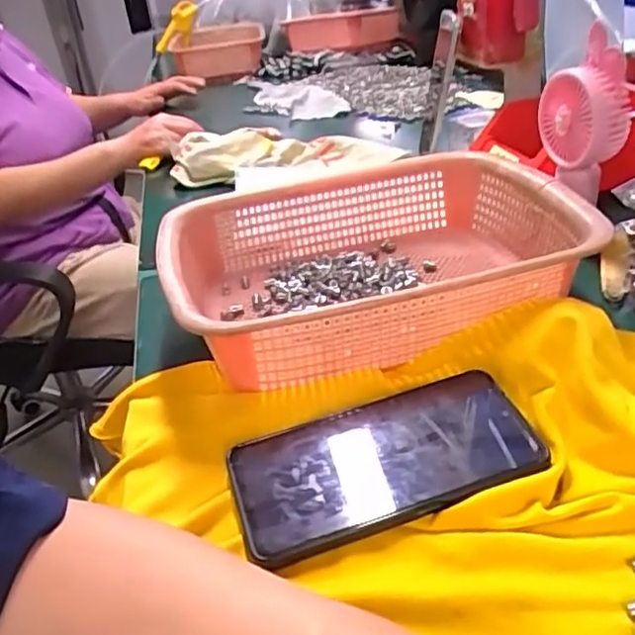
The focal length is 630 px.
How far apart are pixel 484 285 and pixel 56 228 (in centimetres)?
90.7

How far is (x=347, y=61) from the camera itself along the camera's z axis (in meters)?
1.322

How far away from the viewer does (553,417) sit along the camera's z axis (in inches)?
14.10

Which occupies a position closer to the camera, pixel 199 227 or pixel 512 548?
pixel 512 548

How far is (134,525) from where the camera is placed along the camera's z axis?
0.842 ft

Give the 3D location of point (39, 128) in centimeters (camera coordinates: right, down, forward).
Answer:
(-45.7, -31.1, 103.8)

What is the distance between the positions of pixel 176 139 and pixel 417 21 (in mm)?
635

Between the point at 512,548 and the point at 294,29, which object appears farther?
the point at 294,29

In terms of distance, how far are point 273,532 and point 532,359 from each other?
6.96 inches

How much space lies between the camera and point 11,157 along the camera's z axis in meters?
0.952

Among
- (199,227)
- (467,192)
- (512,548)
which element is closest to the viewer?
(512,548)

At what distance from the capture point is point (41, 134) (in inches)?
40.87

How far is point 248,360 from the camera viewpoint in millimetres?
390

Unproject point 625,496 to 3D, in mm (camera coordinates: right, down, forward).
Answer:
(154, 89, 317)

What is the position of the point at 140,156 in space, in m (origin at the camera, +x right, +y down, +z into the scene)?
(-0.250, -0.228, 0.897)

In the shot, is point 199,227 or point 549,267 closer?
point 549,267

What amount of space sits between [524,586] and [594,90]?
1.172 ft

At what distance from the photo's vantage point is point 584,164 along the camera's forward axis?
1.665 feet

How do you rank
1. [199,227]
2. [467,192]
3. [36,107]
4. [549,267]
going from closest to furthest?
[549,267] → [199,227] → [467,192] → [36,107]

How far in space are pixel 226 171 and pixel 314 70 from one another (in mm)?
660

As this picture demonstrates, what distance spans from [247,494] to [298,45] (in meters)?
1.328

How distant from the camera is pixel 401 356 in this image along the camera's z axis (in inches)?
16.24

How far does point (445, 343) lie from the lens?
1.343 feet
